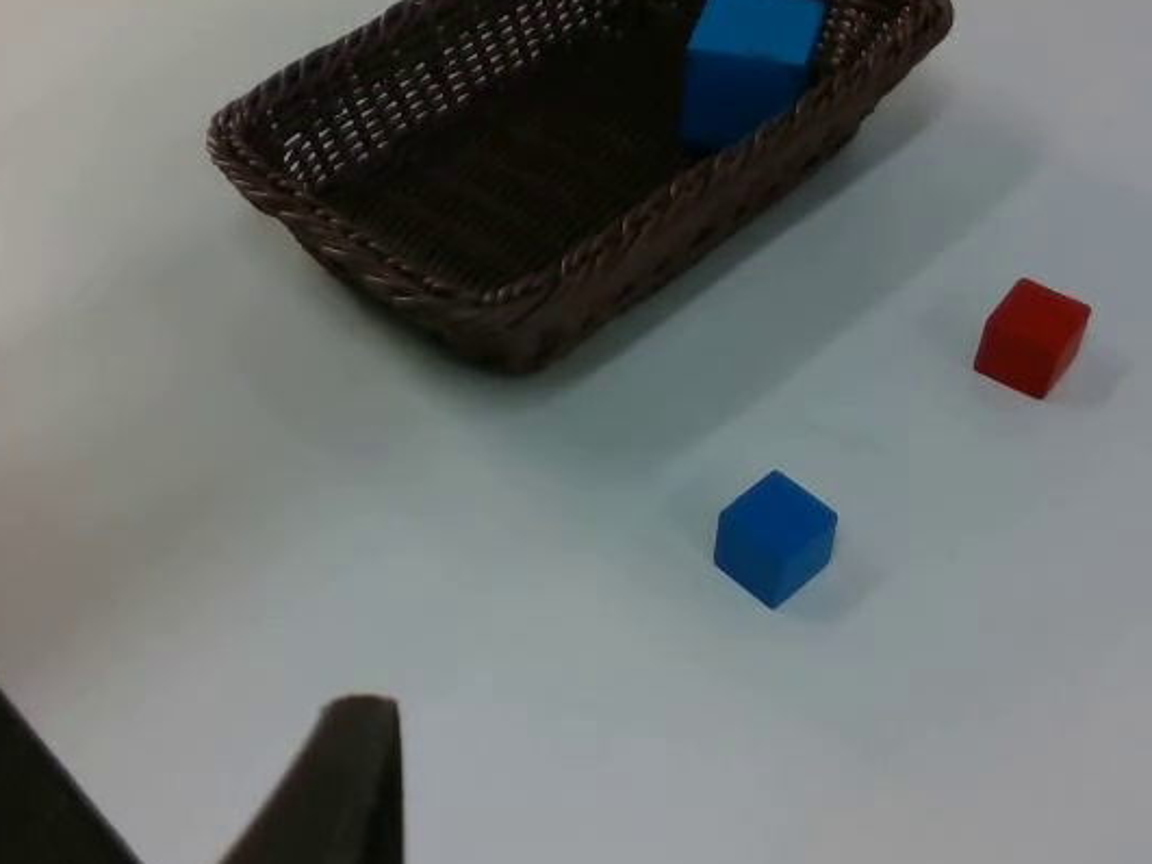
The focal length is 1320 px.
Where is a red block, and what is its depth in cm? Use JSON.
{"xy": [1031, 335], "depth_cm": 51.5}
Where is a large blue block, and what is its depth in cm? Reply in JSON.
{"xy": [753, 64], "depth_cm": 58.0}
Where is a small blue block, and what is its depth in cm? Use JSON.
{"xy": [775, 537], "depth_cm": 45.8}
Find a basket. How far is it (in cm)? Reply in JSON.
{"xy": [417, 281], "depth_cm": 49.0}
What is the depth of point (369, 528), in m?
0.506
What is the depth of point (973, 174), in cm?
62.8
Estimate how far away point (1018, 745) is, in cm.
43.0
